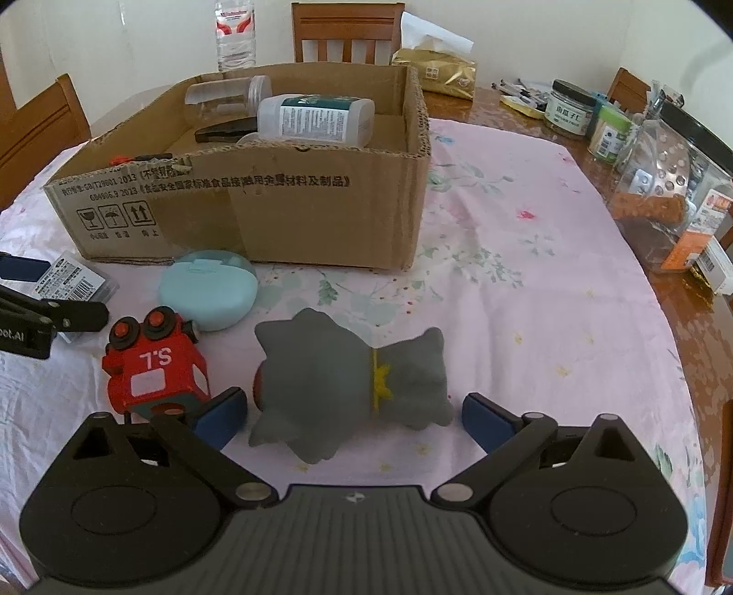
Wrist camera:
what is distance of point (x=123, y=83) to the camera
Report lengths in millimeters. 953 millimeters
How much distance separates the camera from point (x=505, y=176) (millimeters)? 275 millimeters
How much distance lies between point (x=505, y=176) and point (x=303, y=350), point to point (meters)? 0.263 meters
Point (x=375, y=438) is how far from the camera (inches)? 5.6 inches
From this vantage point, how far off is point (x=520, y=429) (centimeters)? 9.0 centimeters
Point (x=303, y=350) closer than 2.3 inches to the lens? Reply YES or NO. NO
